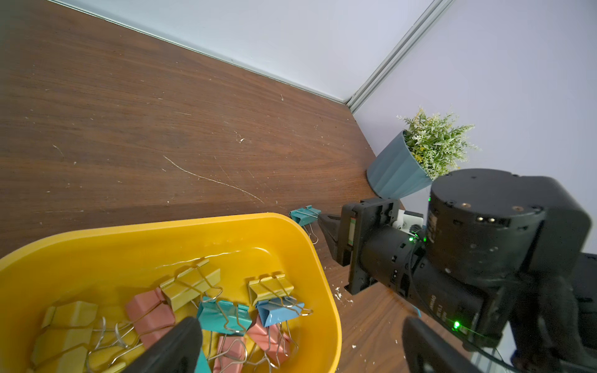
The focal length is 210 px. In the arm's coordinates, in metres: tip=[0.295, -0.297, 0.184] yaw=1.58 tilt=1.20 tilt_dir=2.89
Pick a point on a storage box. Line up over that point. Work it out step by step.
Storage box: pixel (193, 222)
Spot straight below the gripper: (206, 348)
Offset right in the picture ≈ -0.049 m
Offset up in the picture ≈ 0.082 m
Picture right, in the arm's axes = (cos(yaw), sin(yaw)) = (cos(1.58), sin(1.58)) = (-0.009, 1.000)
Picture up, in the arm's axes = (-sin(yaw), cos(yaw)) = (-1.000, -0.009)
Move = offset right × picture right + offset up × picture up = -0.049 × (-0.009, 1.000) + 0.082 × (-1.000, -0.009) = (-0.082, -0.050) m
Target = tip + move = (0.295, -0.297) + (-0.082, -0.050) = (0.213, -0.347) m
Distance to move = √((-0.082)² + (-0.050)²) = 0.096 m
Already lined up (within 0.02 m)? 0.096 ≥ 0.02, so no
